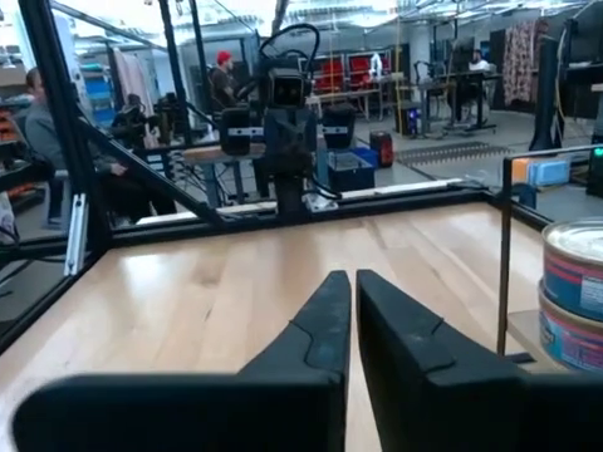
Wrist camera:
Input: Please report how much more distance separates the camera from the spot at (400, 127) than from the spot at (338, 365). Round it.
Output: 168 inches
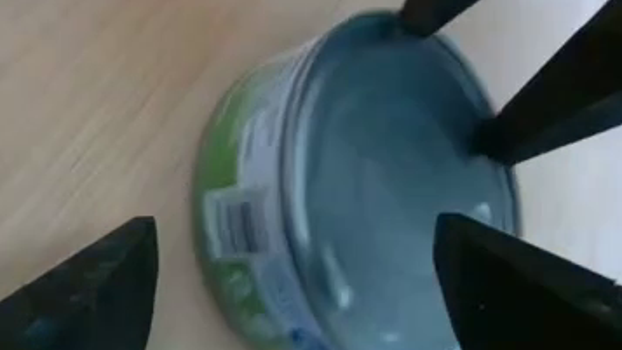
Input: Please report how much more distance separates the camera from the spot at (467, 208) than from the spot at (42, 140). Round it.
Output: 2 inches
